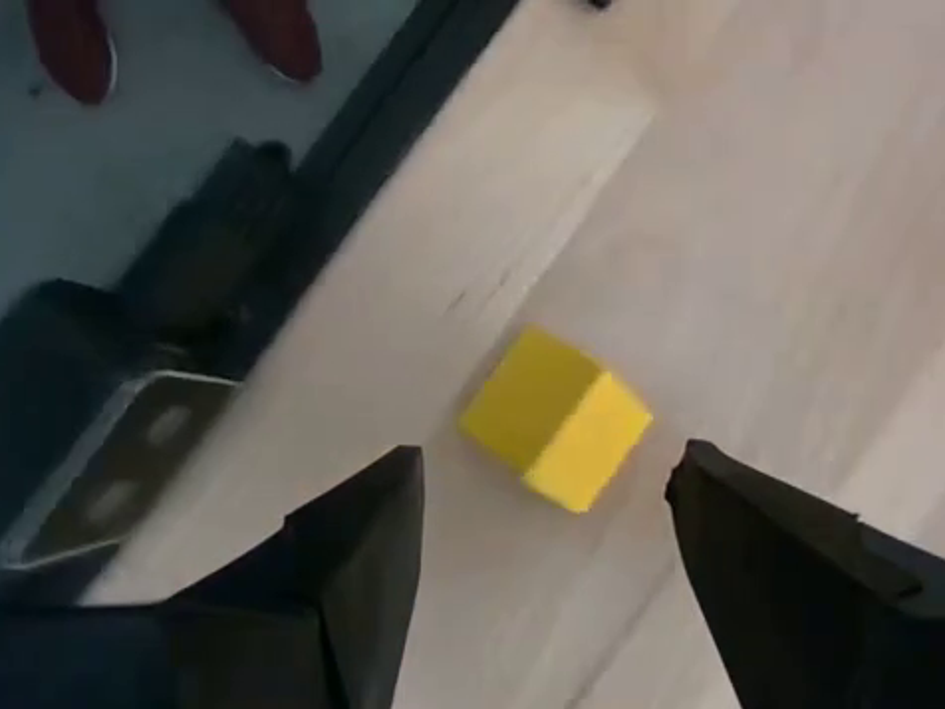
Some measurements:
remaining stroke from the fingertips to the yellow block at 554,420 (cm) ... 3
